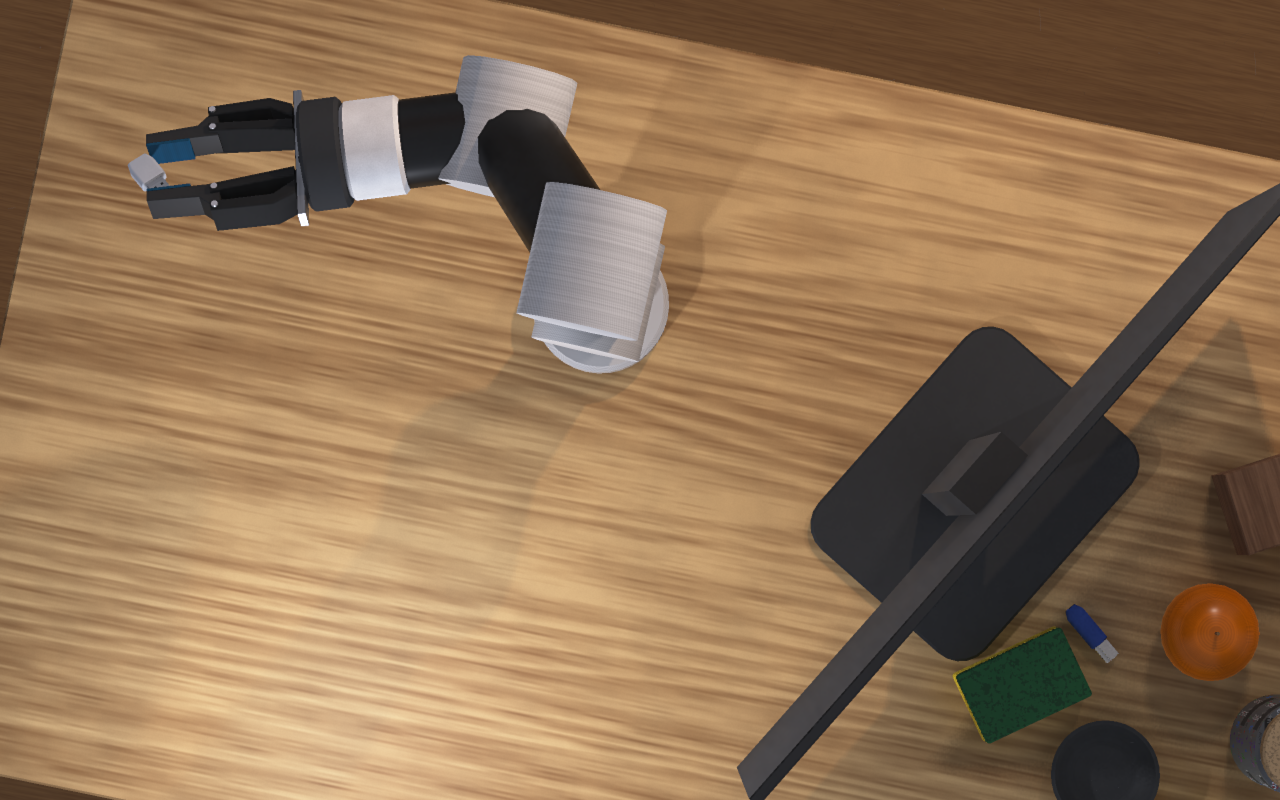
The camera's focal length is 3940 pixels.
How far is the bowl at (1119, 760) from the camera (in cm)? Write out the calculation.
Actual span ≈ 7.9 cm
Opposite edges: (1053, 760), (1157, 760)
Span in pixels = 1157 - 1053 = 104 px
Distance = focal length · actual span / span in pixels = 3940 · 7.9 / 104 = 299.3 cm
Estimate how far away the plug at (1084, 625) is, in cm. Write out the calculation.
Actual span ≈ 5.0 cm
Opposite edges: (1070, 608), (1112, 658)
Span in pixels = √((1112 - 1070)² + (658 - 608)²) = 65 px
Distance = focal length · actual span / span in pixels = 3940 · 5.0 / 65 = 303.1 cm
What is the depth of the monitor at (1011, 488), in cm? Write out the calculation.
Actual span ≈ 16.9 cm
Opposite edges: (910, 399), (1076, 545)
Span in pixels = √((1076 - 910)² + (545 - 399)²) = 221 px
Distance = focal length · actual span / span in pixels = 3940 · 16.9 / 221 = 301.3 cm
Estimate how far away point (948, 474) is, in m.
2.90
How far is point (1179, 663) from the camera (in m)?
2.97
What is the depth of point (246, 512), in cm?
302.2
